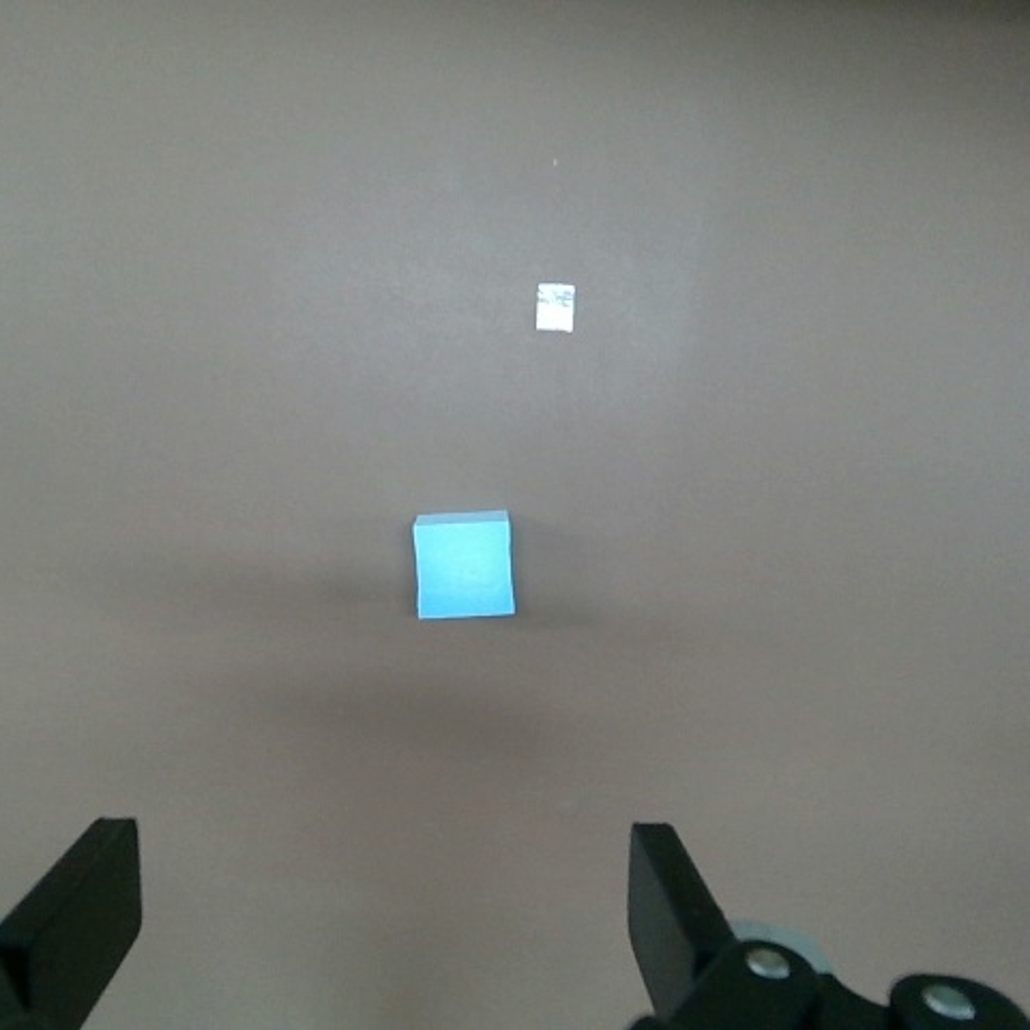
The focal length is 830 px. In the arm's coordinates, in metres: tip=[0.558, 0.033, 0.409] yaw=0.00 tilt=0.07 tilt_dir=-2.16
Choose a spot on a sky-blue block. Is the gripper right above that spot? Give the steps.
Sky-blue block: pixel (464, 574)
Where the gripper would land: (447, 537)
Offset right in the picture: about 0.011 m
Offset up in the picture: about -0.023 m
Picture right, in the arm's axes = (cos(yaw), sin(yaw)) = (cos(0.00), sin(0.00)) = (1.000, 0.000)
Picture up, in the arm's axes = (-sin(yaw), cos(yaw)) = (0.000, 1.000)
Move = offset right * picture right + offset up * picture up = 0.011 * (1.000, 0.000) + (-0.023) * (0.000, 1.000) = (0.011, -0.023) m
New position = tip + move = (0.558, 0.033) + (0.011, -0.023) = (0.569, 0.010) m
Distance to move = sqrt(0.011^2 + (-0.023)^2) = 0.025 m
Lined up (within 0.02 m)? 0.025 >= 0.02, so no
